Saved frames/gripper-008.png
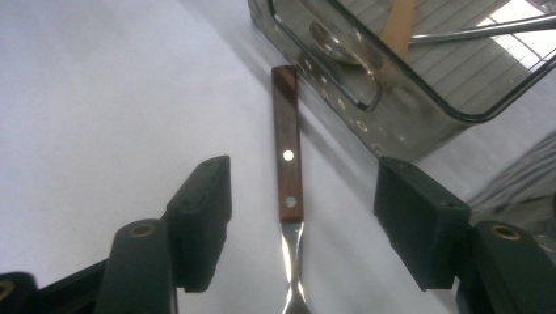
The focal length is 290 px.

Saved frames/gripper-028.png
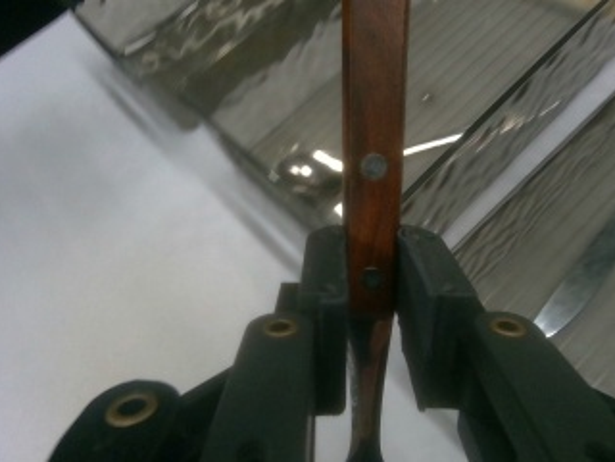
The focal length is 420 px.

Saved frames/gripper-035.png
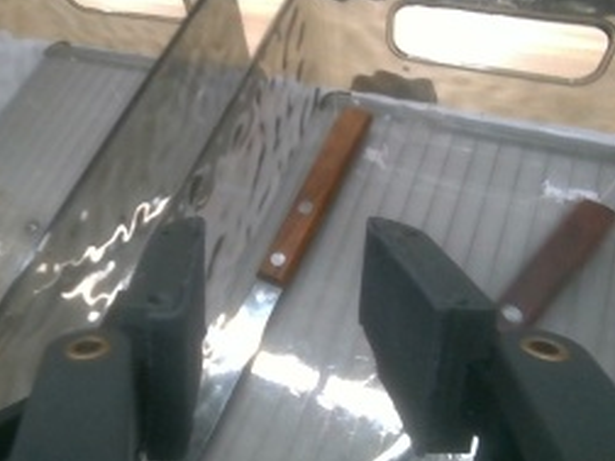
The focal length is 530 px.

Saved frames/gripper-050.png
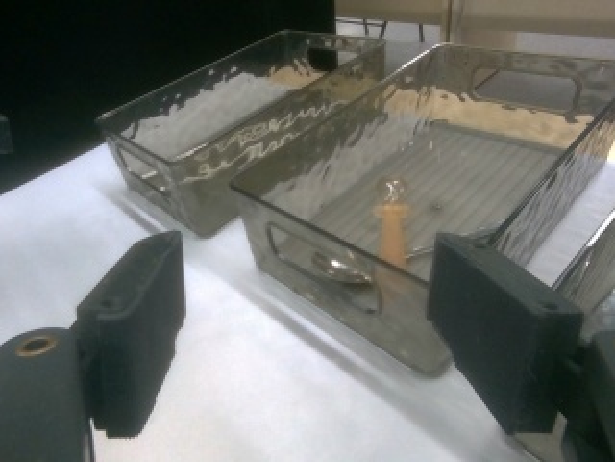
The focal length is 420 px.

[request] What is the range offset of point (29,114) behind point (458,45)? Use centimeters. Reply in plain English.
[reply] Just about 14.3 cm.
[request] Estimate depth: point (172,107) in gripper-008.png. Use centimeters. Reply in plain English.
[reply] 18.9 cm or so.
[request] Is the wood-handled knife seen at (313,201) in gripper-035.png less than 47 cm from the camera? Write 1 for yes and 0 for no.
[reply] 1
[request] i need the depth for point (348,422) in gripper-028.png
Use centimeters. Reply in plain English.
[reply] Somewhere near 21.2 cm.
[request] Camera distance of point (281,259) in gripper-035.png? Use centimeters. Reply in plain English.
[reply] About 22.9 cm.
